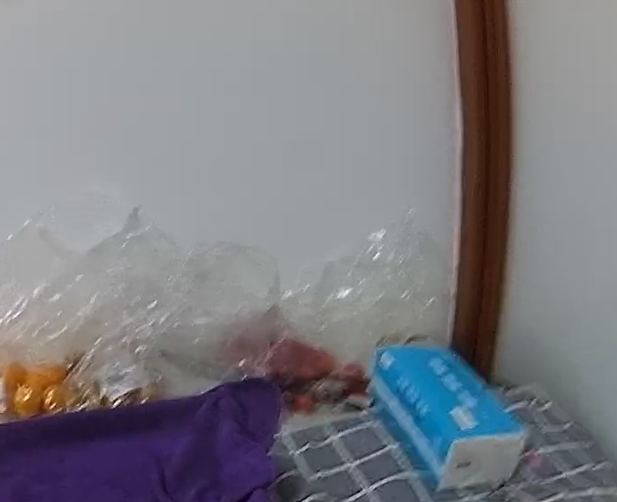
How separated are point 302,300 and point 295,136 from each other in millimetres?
204

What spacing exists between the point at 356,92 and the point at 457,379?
1.247 ft

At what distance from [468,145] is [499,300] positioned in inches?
8.53

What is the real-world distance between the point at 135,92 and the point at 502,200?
1.579 ft

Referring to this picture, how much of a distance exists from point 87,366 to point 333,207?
36.3 centimetres

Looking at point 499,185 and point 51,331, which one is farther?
point 499,185

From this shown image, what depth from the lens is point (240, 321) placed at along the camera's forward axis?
0.55 metres

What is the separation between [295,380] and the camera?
0.58 metres

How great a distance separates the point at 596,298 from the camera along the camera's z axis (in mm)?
573

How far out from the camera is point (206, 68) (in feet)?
2.08

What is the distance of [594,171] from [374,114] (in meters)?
0.28

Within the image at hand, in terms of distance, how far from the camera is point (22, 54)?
1.844ft

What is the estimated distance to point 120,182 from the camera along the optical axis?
2.073 feet

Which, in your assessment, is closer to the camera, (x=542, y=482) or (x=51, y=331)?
(x=542, y=482)

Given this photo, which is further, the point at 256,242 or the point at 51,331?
the point at 256,242

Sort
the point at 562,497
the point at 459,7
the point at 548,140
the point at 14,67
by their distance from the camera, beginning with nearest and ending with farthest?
the point at 562,497 < the point at 14,67 < the point at 548,140 < the point at 459,7

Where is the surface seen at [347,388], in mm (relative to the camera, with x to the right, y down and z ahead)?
(44, 148, 593)

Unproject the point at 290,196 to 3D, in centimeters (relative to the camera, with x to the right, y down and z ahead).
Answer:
(-2.2, -6.9, 70.0)

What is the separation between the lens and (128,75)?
60.8 cm

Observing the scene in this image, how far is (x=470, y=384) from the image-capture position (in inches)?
19.81

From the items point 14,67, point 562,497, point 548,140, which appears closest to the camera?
point 562,497

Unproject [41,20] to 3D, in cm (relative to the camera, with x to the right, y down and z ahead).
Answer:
(-28.8, -29.2, 56.0)

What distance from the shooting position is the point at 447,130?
0.74 meters
